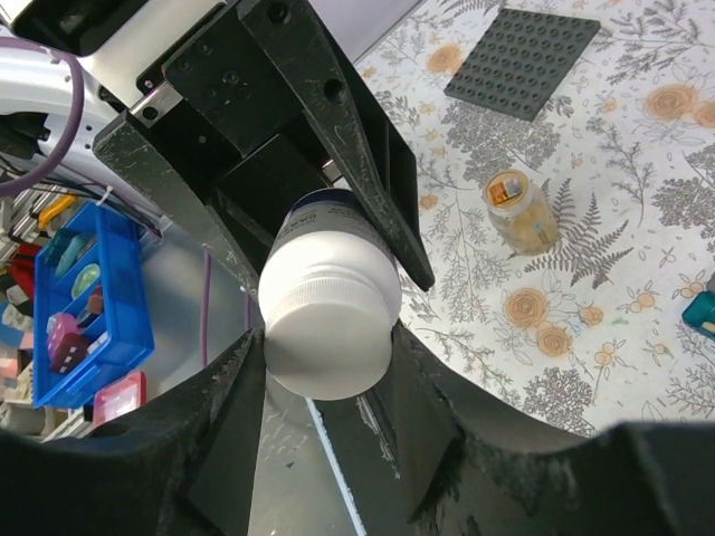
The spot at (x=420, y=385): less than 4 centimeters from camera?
no
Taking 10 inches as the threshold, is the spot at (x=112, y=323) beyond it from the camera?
yes
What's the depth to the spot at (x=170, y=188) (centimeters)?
Looks like 19.2 centimeters.
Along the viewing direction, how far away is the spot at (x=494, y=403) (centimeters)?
That's 8.6 centimeters.
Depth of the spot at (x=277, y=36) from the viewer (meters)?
I'd estimate 0.170 meters.
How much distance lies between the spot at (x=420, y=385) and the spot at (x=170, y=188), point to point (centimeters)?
About 14.3 centimeters, straight-line.
